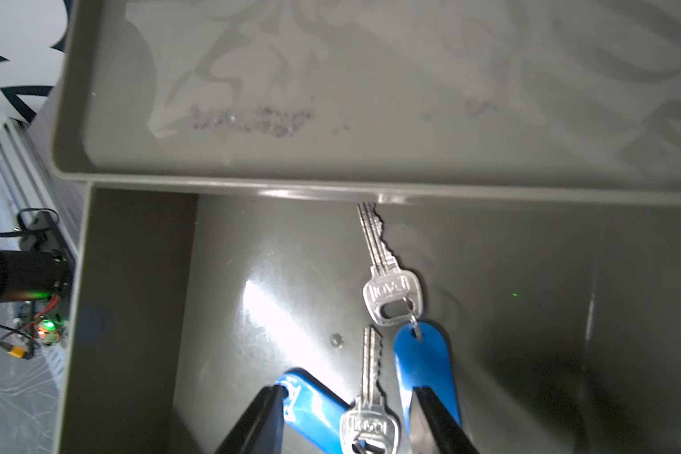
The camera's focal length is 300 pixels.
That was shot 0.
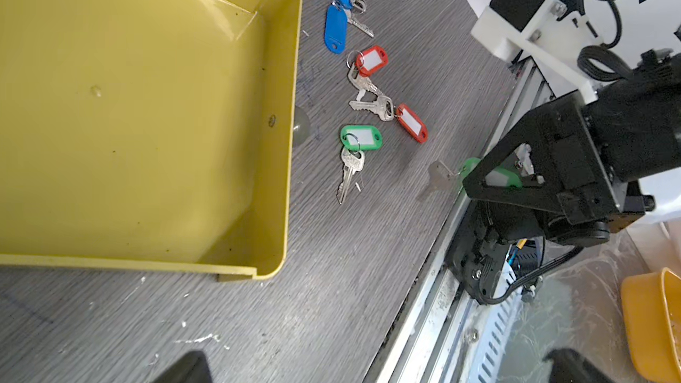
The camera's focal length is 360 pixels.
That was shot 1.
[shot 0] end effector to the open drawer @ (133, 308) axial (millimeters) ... 48
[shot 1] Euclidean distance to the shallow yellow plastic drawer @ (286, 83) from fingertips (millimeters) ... 189
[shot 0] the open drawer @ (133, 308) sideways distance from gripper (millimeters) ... 104 to the left
